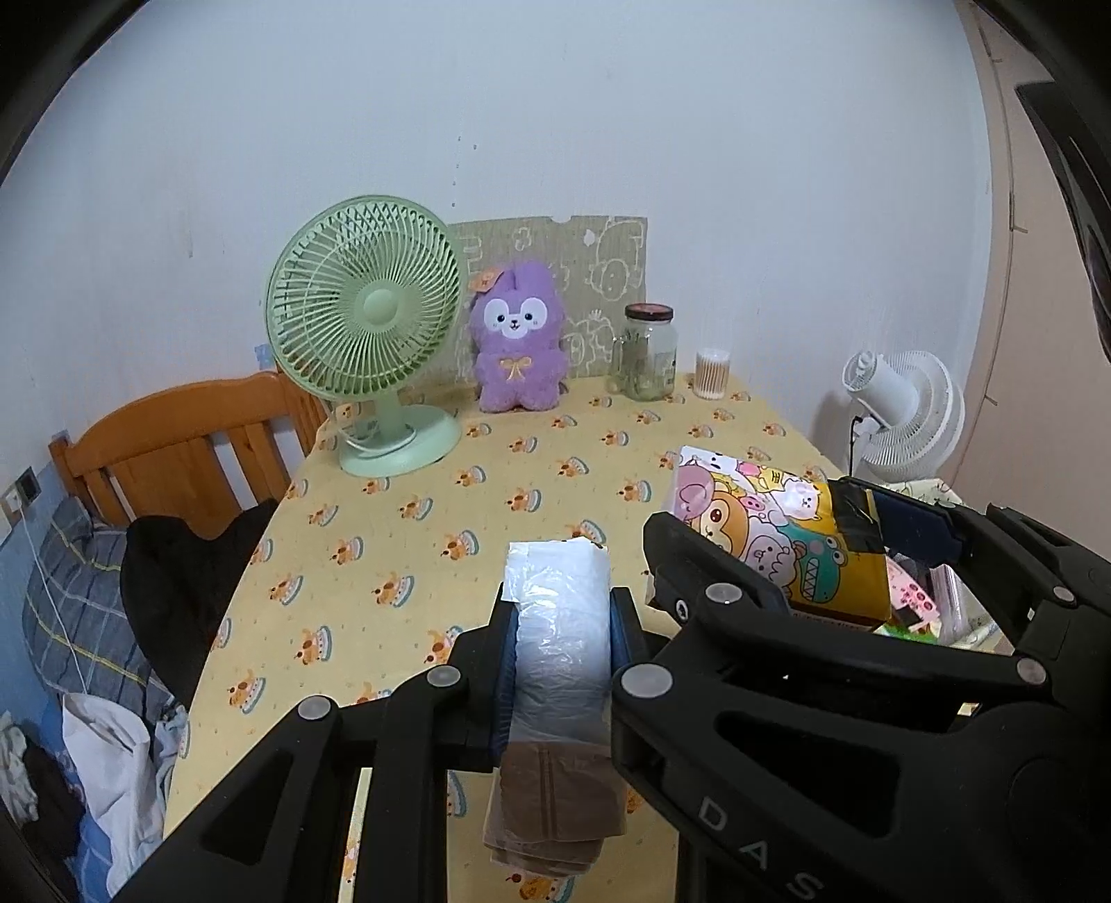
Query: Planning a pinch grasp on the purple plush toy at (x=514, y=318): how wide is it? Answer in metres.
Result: 0.126 m
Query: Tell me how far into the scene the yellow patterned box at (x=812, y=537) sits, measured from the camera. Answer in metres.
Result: 0.106 m
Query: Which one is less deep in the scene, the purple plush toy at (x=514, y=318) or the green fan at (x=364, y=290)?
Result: the green fan
